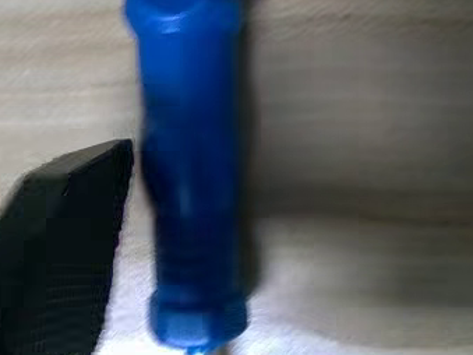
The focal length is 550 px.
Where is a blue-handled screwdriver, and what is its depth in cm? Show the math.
Position in the image: (187, 92)
Endpoints: (141, 146), (237, 145)
Size in the image = √((237 - 141)² + (146 - 145)²) = 96 px
Physical size ≈ 1.7 cm
Depth = focal length · physical size / size in the image = 550 · 1.7 / 96 = 9.7 cm
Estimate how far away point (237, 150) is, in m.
0.102
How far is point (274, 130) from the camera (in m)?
0.109
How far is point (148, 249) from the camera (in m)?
0.111
